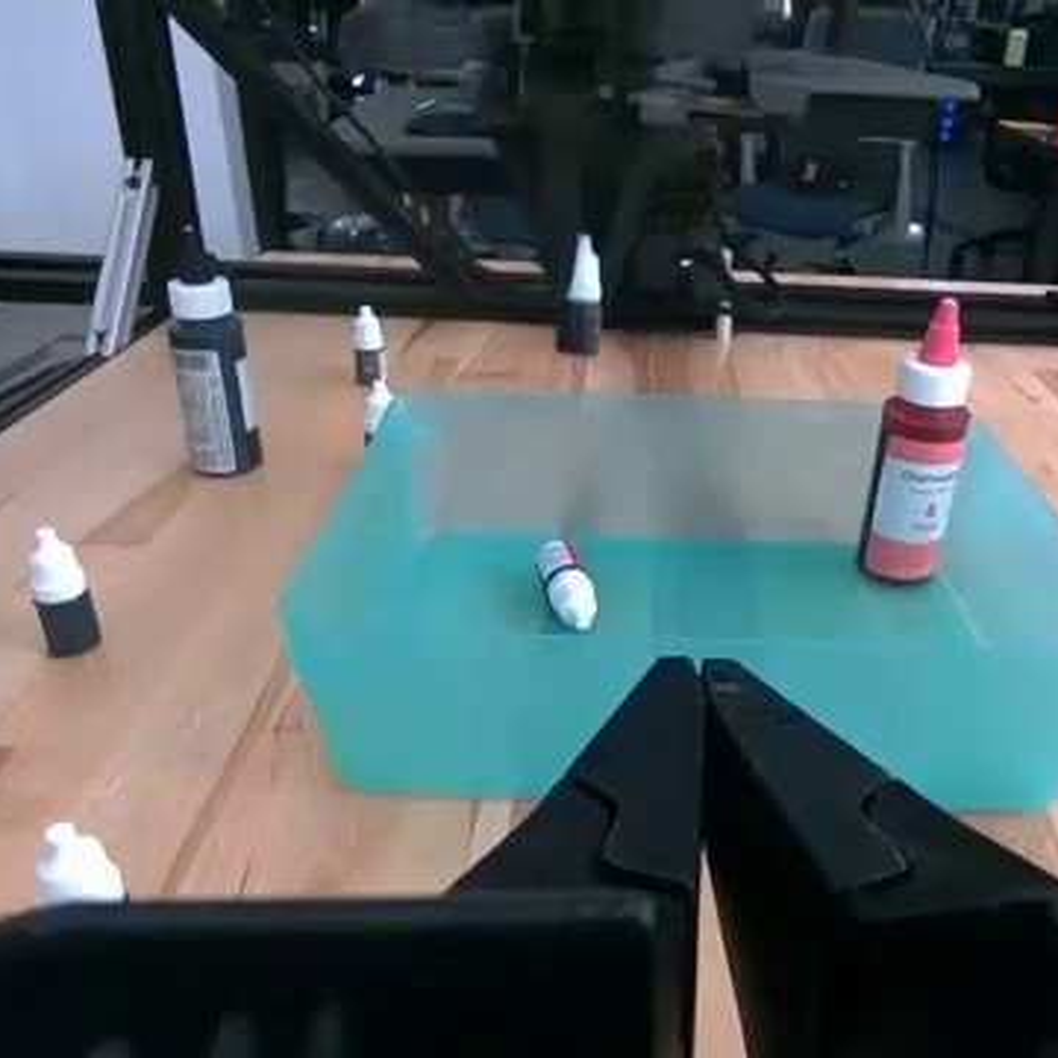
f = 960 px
Query: the taller red bottle, width
(Unit: centimeters)
Result: 3.3 centimeters
